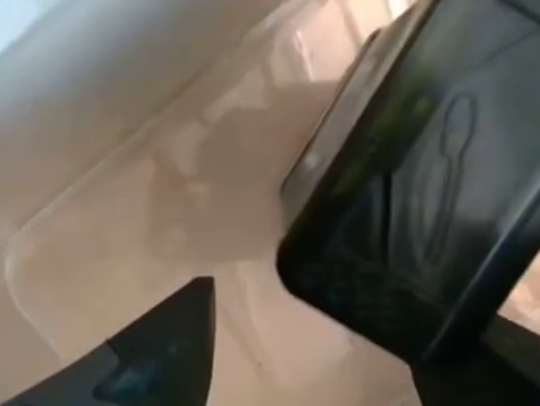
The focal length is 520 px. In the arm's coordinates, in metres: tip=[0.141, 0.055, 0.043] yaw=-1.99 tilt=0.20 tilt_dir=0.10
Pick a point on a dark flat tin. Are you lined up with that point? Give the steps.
Dark flat tin: at (477, 149)
Spot straight below the gripper: (312, 236)
Gap right in the image ≈ 0.020 m
Gap up in the image ≈ 0.034 m
Image right, in the arm's axes = (cos(yaw), sin(yaw)) = (cos(-1.99), sin(-1.99)) = (-0.407, -0.913)
Image up, in the arm's axes = (-sin(yaw), cos(yaw)) = (0.913, -0.407)
Move = gap right · image right + gap up · image up = 0.020 · (-0.407, -0.913) + 0.034 · (0.913, -0.407) = (0.023, -0.032) m
New position = tip + move = (0.141, 0.055) + (0.023, -0.032) = (0.164, 0.023) m
Distance to move = √(0.023² + (-0.032)²) = 0.039 m
Lined up (within 0.02 m)? 0.039 ≥ 0.02, so no
